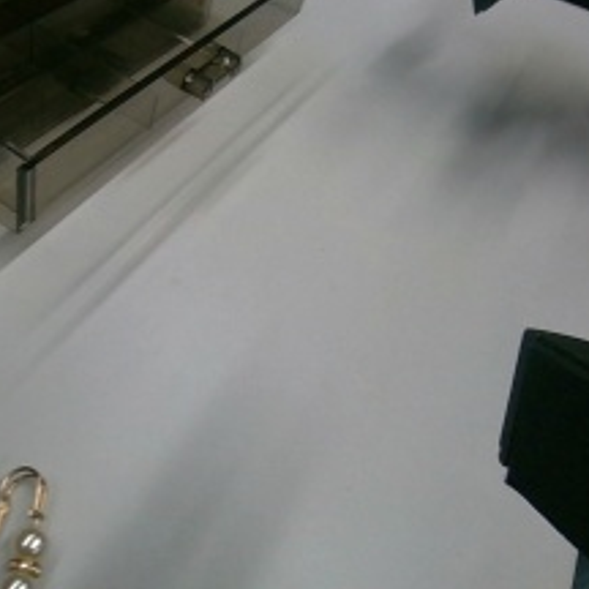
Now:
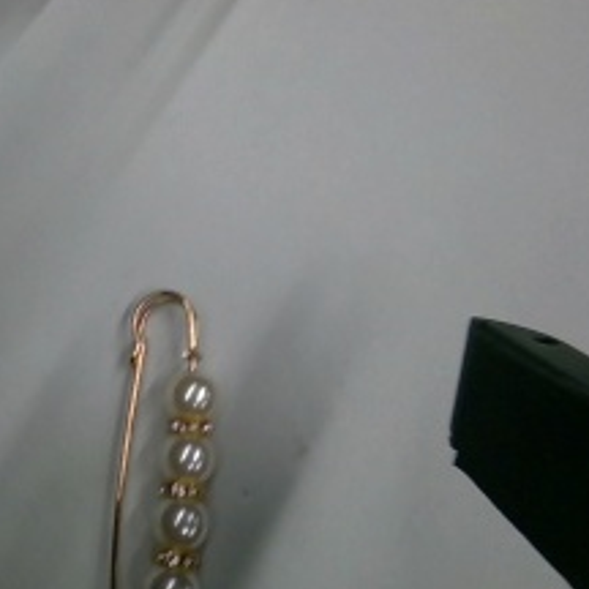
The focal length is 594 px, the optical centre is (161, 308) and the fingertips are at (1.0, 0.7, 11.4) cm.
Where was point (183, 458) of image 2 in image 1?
out of view
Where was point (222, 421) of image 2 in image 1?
[54, 573]
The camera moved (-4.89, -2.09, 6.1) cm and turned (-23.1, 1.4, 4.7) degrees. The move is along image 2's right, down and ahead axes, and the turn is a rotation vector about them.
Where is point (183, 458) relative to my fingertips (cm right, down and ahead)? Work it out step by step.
In image 1: out of view, so can't triangulate
Depth by eye ≈ 13.1 cm
Right of the camera = (x − centre x) × depth ÷ focal length = (183 − 161) × 13.1 ÷ 594 = 0.5 cm
Down from the camera = (y − centre y) × depth ÷ focal length = (458 − 308) × 13.1 ÷ 594 = 3.3 cm
From the fingertips = (right, down, depth) − fingertips = (0.5, 3.3, 13.1) − (1.0, 0.7, 11.4) = (-0.5, 2.6, 1.7) cm
Would the fingertips close on that exact spot? no
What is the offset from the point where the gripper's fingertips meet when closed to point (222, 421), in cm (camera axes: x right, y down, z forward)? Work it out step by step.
In image 1: (54, 573)
Lens distortion: small
Corrected for the turn = (54, 573) rotated by (23.1, -1.4, -4.7) degrees = (60, 326)
Disparity in x = 60 − 222 = -162 px
Pixels from centre = 60 − 161 = -101 px
Depth = (focal length × move right − pixels from centre × move ahead) ÷ disparity = (594 × (-4.89) − (-101) × 6.1) ÷ (-162) = (-2904.66 − (-616.1)) ÷ (-162) = -2288.56 ÷ (-162) = 14.1 cm
Right of the camera = (x − centre x) × depth ÷ focal length = (222 − 161) × 14.1 ÷ 594 = 1.4 cm
Down from the camera = (y − centre y) × depth ÷ focal length = (421 − 308) × 14.1 ÷ 594 = 2.7 cm
From the fingertips = (right, down, depth) − fingertips = (1.4, 2.7, 14.1) − (1.0, 0.7, 11.4) = (0.4, 2.0, 2.7) cm
Would the fingertips close on that exact spot? no
